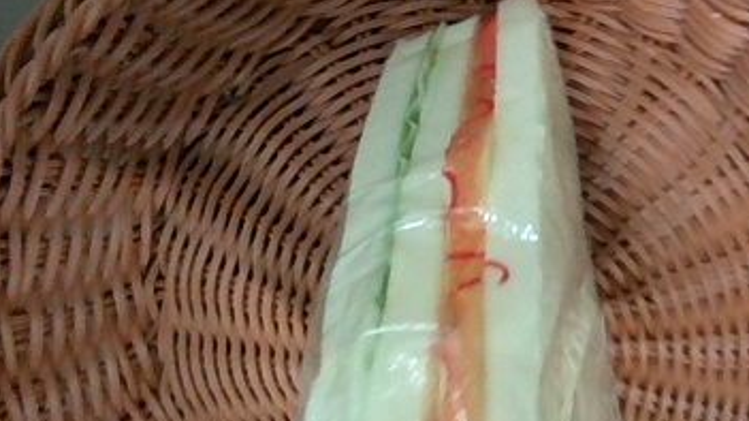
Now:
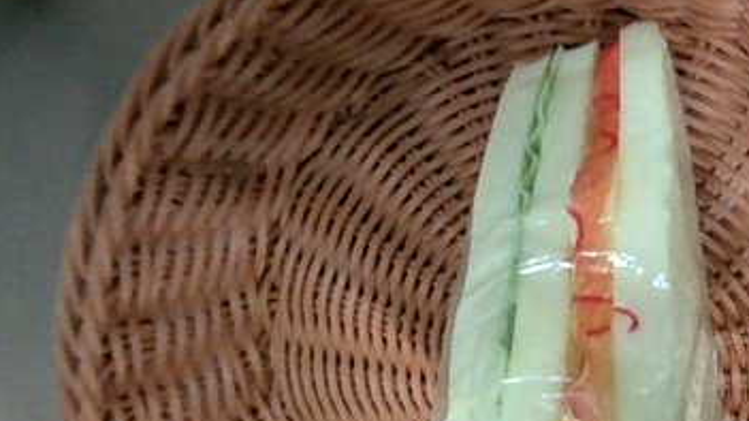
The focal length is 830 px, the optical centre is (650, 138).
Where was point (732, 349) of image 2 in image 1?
[621, 317]
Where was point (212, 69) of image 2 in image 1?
[80, 47]
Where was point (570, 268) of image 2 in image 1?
[444, 225]
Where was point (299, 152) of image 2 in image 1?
[182, 136]
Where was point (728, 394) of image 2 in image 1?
[619, 362]
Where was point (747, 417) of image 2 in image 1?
[639, 385]
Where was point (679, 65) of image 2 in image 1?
[560, 38]
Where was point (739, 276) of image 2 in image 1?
[625, 245]
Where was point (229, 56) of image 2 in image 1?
[98, 34]
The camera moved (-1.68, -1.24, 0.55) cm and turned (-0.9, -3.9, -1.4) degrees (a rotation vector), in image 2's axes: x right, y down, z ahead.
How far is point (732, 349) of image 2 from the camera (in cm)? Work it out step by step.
Same point in image 1: (621, 317)
Lens distortion: small
Corrected for the turn = (621, 317) rotated by (0.9, 3.9, 1.4) degrees = (673, 303)
Shift in x = 673 - 732 = -59 px
Pixels from centre = 673 - 650 = 23 px
Depth = (focal length * move right - pixels from centre * move ahead) / shift = (830 * (-1.68) - 23 * 0.55) / (-59) = (-1394.4 - 12.65) / (-59) = -1407.05 / (-59) = 23.8 cm
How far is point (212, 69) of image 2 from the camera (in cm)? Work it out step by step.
Same point in image 1: (80, 47)
Lens distortion: small
Corrected for the turn = (80, 47) rotated by (0.9, 3.9, 1.4) degrees = (161, 25)
Shift in x = 161 - 212 = -51 px
Pixels from centre = 161 - 650 = -489 px
Depth = (focal length * move right - pixels from centre * move ahead) / shift = (830 * (-1.68) - (-489) * 0.55) / (-51) = (-1394.4 - (-268.95)) / (-51) = -1125.45 / (-51) = 22.1 cm
